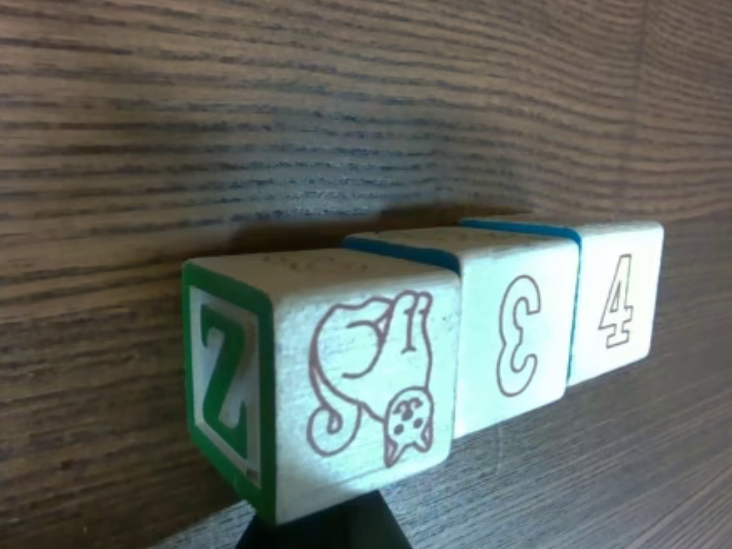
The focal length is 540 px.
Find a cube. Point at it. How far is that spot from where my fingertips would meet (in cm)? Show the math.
Where the fingertips would meet: pixel (326, 485), depth ≈ 9.5 cm
Cube: pixel (322, 326), depth ≈ 6.3 cm
Forward = object depth - fingertip depth = 6.3 - 9.5 = -3.2 cm
Right of the fingertips ≈ 0.0 cm
Down from the fingertips ≈ -3.0 cm
Distance = sqrt(forward^2 + right^2 + down^2) = sqrt((-3.2)^2 + 0.0^2 + (-3.0)^2) = 4.4 cm
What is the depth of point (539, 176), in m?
0.132
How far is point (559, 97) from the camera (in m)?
0.131
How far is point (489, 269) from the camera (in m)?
0.079
